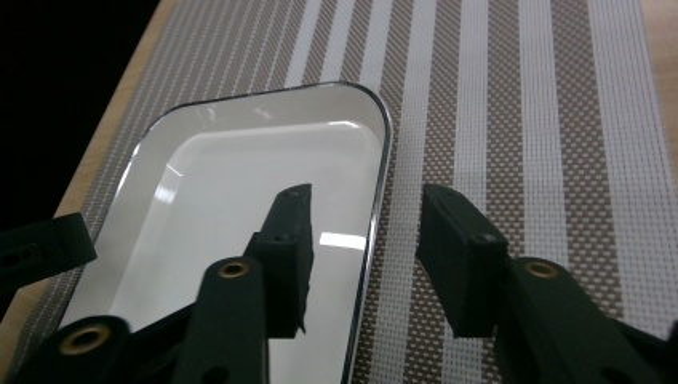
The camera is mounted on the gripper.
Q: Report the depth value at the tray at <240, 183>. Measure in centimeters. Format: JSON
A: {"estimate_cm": 17.1}
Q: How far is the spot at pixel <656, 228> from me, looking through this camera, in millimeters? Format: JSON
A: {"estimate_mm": 94}
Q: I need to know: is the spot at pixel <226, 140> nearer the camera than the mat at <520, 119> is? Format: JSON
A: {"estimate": false}
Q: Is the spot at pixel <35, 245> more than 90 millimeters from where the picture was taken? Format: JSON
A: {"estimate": true}
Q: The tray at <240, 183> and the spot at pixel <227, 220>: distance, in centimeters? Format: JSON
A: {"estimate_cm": 1.9}
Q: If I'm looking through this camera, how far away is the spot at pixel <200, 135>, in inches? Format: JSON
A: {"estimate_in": 7.9}
